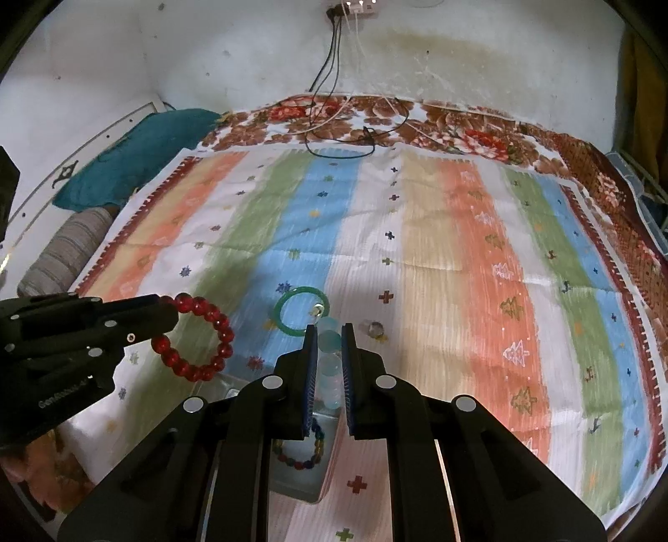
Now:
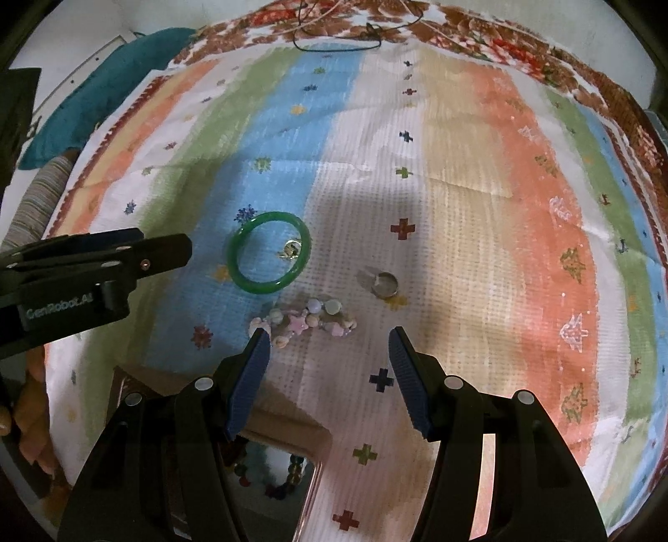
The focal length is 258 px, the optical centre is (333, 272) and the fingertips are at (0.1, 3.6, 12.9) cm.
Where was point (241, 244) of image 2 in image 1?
[283, 306]
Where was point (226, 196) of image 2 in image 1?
[267, 274]
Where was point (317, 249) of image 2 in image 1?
[333, 310]
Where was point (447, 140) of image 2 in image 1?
[418, 236]
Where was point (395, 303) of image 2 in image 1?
[382, 339]
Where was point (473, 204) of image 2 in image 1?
[432, 278]
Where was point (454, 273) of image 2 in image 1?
[419, 321]
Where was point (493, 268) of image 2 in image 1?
[446, 317]
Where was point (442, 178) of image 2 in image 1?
[412, 263]
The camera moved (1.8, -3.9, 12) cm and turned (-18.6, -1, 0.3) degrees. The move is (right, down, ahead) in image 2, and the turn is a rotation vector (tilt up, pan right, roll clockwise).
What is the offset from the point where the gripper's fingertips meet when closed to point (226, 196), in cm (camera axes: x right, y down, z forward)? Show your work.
Same point in image 1: (267, 274)
Lens distortion: too large to triangulate
Estimated depth ≈ 23.3 cm
Right of the camera ≈ -10.6 cm
Down from the camera ≈ -7.6 cm
From the fingertips = (right, down, depth) − fingertips = (-10.6, -7.6, 23.3) − (0.1, 3.6, 12.9) = (-10.7, -11.2, 10.4) cm
Would closing now pinch that exact spot? no
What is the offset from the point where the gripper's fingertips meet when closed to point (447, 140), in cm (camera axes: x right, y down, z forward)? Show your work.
Same point in image 1: (418, 236)
Lens distortion: too large to triangulate
Estimated depth ≈ 23.2 cm
Right of the camera ≈ 12.3 cm
Down from the camera ≈ -14.3 cm
From the fingertips = (right, down, depth) − fingertips = (12.3, -14.3, 23.2) − (0.1, 3.6, 12.9) = (12.2, -17.9, 10.3) cm
Would closing now pinch that exact spot? no
